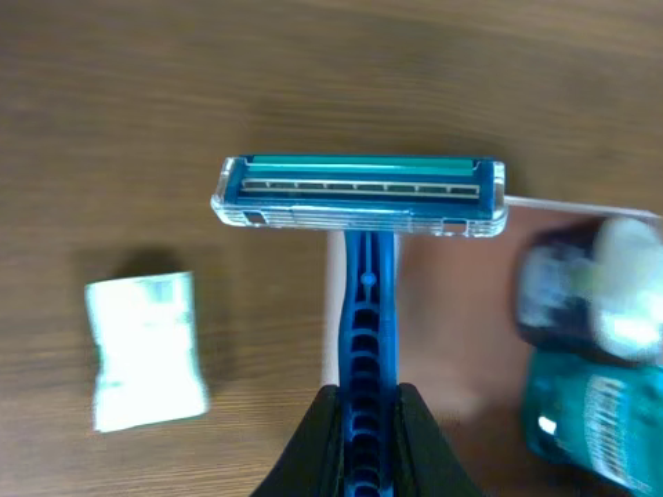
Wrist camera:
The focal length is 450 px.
Where along the depth axis is pixel x=287, y=381, counting from the camera in cm? Answer: Roughly 30.5cm.
Where along the depth axis is pixel x=61, y=71, counting from the camera in cm? Answer: Roughly 30.5cm.
Where along the depth axis is pixel x=73, y=229, counting from the camera in cm? Answer: Roughly 29.5cm.
Where along the depth axis is pixel x=235, y=33, counting from the camera in cm? Answer: Roughly 32.8cm.
Where along the depth axis is pixel x=478, y=153, counting from the camera in cm? Answer: Roughly 34.9cm.
Where along the depth axis is pixel x=352, y=116, counting from the camera in cm? Answer: Roughly 33.5cm.
Let me know whether pixel x=401, y=390 is farther from the camera than 3.7cm. Return a boolean. Answer: true
